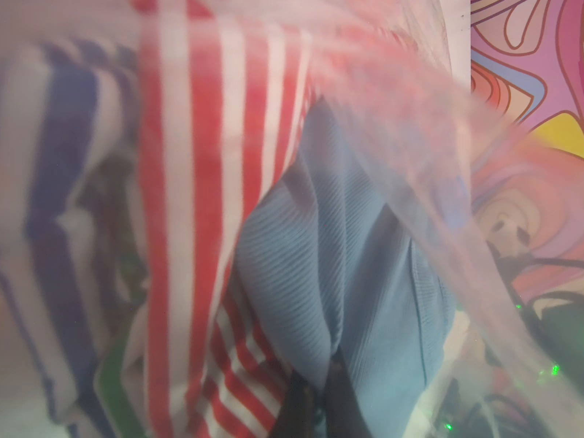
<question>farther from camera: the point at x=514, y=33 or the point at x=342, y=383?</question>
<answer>point at x=514, y=33</answer>
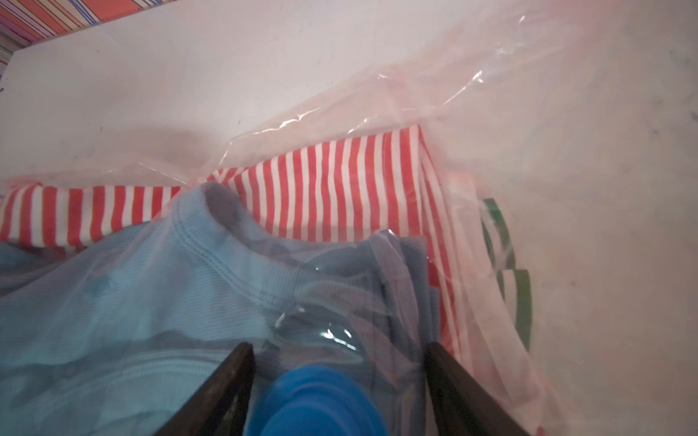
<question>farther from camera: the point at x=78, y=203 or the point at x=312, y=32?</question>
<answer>point at x=312, y=32</answer>
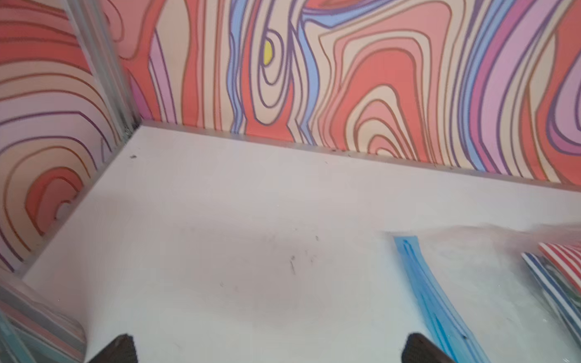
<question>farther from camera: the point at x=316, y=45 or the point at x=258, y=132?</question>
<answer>point at x=258, y=132</answer>
